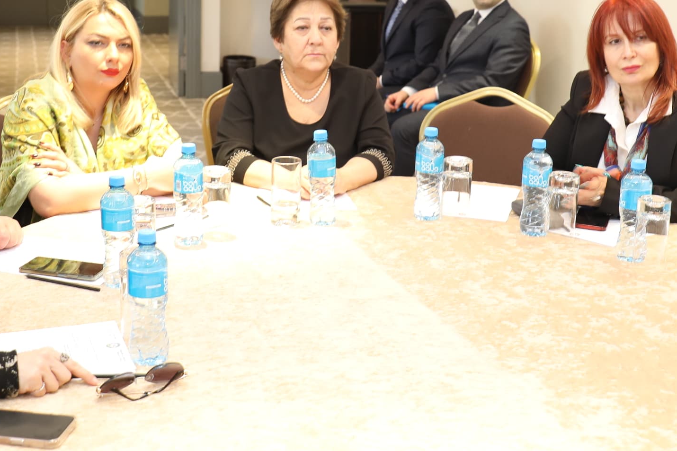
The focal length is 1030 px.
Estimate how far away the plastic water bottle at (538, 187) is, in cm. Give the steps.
Edge pixels: (539, 138), (533, 236)
Physical size ~ 25.2 cm
Size in pixels = sqrt((539 - 533)**2 + (236 - 138)**2) = 98 px
Distance from the camera = focal length * physical size / size in pixels = 1030 * 25.2 / 98 = 264.9 cm
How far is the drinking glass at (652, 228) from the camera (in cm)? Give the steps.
Edge pixels: (655, 194), (649, 263)
Physical size ~ 16.7 cm
Size in pixels = sqrt((655 - 649)**2 + (263 - 194)**2) = 69 px
Distance from the camera = focal length * physical size / size in pixels = 1030 * 16.7 / 69 = 249.3 cm
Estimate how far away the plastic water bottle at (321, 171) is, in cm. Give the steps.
Edge pixels: (321, 129), (321, 225)
Physical size ~ 26.6 cm
Size in pixels = 225 - 129 = 96 px
Distance from the camera = focal length * physical size / size in pixels = 1030 * 26.6 / 96 = 285.4 cm
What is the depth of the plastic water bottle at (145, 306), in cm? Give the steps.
Edge pixels: (144, 228), (146, 365)
Physical size ~ 25.3 cm
Size in pixels = sqrt((146 - 144)**2 + (365 - 228)**2) = 137 px
Distance from the camera = focal length * physical size / size in pixels = 1030 * 25.3 / 137 = 190.2 cm
